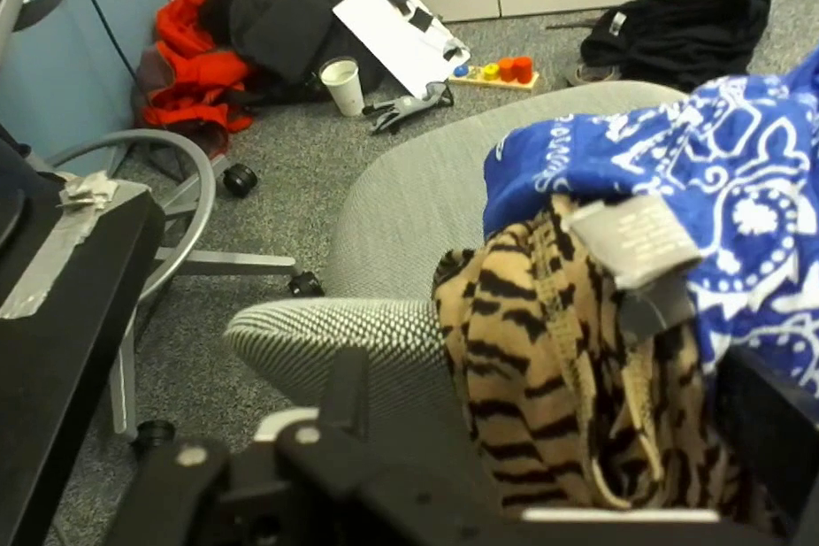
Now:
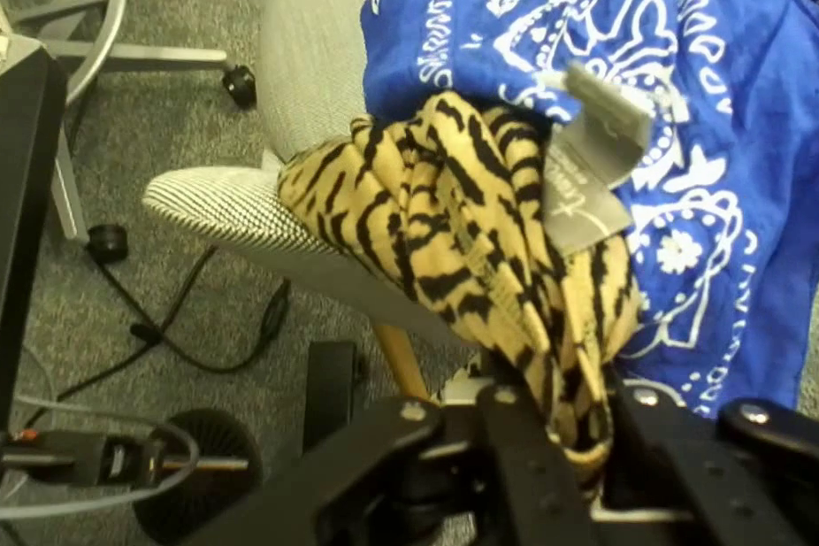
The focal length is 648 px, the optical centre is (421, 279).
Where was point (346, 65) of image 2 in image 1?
[417, 254]
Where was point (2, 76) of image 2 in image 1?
[104, 215]
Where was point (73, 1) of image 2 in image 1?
[166, 210]
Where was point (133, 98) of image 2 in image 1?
[202, 301]
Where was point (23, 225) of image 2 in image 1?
[94, 355]
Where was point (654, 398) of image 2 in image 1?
moved
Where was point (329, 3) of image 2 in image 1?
[404, 201]
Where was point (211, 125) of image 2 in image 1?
hidden
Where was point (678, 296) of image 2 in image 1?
moved
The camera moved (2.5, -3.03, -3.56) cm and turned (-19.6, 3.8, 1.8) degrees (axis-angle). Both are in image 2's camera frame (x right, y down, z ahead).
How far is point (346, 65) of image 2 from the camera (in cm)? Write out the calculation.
Match in image 1: (417, 254)
Lens distortion: small
Without the rotation = (417, 254) rotated by (19.6, -3.8, -1.8) degrees = (367, 20)
Parallax in y = 20 - 65 = -45 px
Pixels from centre = 20 - 279 = -259 px
Depth = (focal length * move down - pixels from centre * move ahead) / parallax = (648 * (-3.03) - (-259) * (-3.56)) / (-45) = (-1963.44 - 922.04) / (-45) = -2885.48 / (-45) = 64.1 cm
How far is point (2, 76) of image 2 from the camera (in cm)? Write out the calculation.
Match in image 1: (104, 215)
Lens distortion: small
Without the rotation = (104, 215) rotated by (19.6, -3.8, -1.8) degrees = (7, -21)
Parallax in y = -21 - 76 = -97 px
Pixels from centre = -21 - 279 = -300 px
Depth = (focal length * move down - pixels from centre * move ahead) / parallax = (648 * (-3.03) - (-300) * (-3.56)) / (-97) = (-1963.44 - 1068) / (-97) = -3031.44 / (-97) = 31.3 cm
